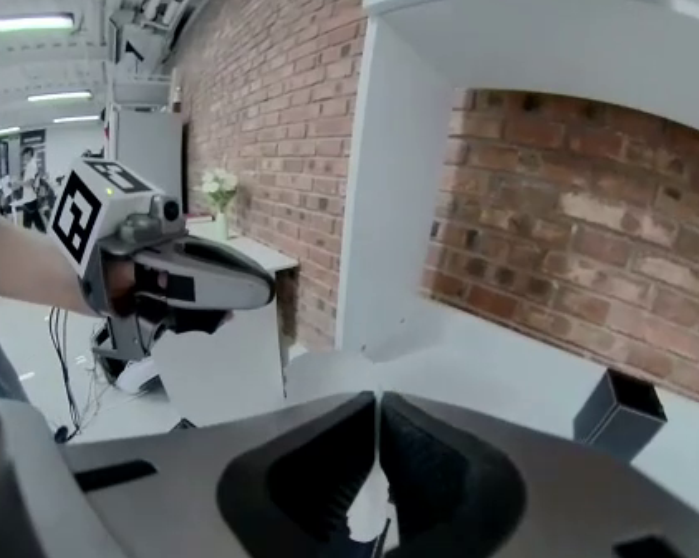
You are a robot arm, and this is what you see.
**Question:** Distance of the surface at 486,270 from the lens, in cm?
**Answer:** 48.2 cm.

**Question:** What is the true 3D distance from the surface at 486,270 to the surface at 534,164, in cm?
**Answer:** 23.4 cm.

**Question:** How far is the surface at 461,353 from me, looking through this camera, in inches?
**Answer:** 18.3 in.

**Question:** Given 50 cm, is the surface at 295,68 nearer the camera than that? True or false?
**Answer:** False.

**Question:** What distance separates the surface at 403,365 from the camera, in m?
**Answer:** 0.437 m.

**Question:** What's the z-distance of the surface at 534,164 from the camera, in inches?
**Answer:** 14.3 in.

